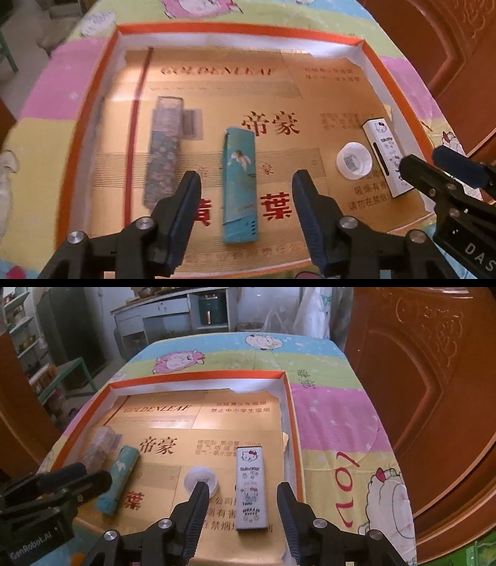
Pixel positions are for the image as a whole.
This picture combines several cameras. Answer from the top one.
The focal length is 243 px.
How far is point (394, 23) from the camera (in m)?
0.648
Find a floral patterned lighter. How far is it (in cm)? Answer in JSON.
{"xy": [164, 151], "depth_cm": 14.9}
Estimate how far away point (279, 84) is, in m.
0.234
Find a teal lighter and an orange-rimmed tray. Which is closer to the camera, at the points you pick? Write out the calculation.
Teal lighter: at (239, 185), depth ≈ 15.2 cm
Orange-rimmed tray: at (67, 165), depth ≈ 12.0 cm
Depths: 12.0 < 15.2
Closer to the camera: orange-rimmed tray
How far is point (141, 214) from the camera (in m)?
0.140
